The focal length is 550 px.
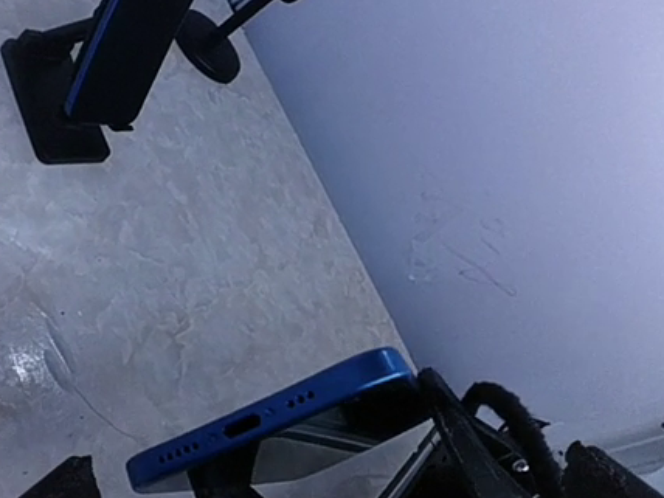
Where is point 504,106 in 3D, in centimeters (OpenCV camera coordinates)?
(24.2, -19.7, 72.1)

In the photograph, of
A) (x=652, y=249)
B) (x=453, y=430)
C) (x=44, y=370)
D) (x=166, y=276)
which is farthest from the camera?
(x=652, y=249)

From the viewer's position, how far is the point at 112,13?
1.007 feet

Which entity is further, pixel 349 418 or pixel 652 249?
pixel 652 249

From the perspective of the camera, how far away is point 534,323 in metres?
0.725

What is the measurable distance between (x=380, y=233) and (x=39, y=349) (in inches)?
23.13

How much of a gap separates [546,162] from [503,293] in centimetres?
19.2

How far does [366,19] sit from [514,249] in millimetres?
412

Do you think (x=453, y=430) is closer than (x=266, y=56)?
Yes

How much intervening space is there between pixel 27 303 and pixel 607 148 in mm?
687

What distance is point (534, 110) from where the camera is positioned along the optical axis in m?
0.705

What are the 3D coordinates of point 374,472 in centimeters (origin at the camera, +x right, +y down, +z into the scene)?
(4.2, 22.0, 50.9)

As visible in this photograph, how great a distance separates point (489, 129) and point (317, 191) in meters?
0.256

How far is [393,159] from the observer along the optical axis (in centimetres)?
79.7

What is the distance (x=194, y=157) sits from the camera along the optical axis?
52.0 cm

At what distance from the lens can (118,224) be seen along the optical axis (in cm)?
38.9

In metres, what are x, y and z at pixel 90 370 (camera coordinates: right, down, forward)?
(-0.146, 0.075, 0.307)

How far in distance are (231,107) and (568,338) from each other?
540 mm

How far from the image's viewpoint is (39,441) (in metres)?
0.254

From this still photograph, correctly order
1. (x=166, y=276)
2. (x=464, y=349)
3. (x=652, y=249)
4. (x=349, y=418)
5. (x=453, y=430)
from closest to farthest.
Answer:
(x=349, y=418) → (x=453, y=430) → (x=166, y=276) → (x=652, y=249) → (x=464, y=349)

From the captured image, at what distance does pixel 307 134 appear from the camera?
852 millimetres

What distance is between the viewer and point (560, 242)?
702 millimetres

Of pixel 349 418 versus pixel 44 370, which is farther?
pixel 44 370
